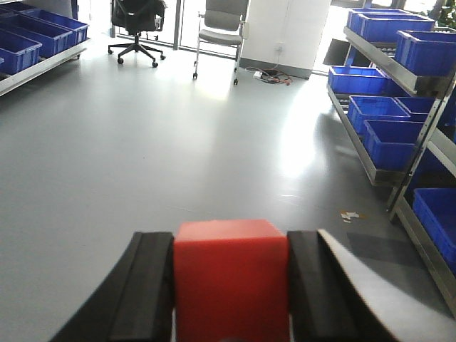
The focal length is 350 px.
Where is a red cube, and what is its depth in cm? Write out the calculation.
Pixel: (231, 283)
Opposite edges: (175, 281), (286, 280)
Apparent size = √((286 - 175)² + (281 - 280)²) = 111 px
Actual size ≈ 3.1 cm
Distance = focal length × actual size / apparent size = 350 × 3.1 / 111 = 9.8 cm
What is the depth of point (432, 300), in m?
1.493
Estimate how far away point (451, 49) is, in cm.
174.6
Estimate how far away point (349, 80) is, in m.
3.242
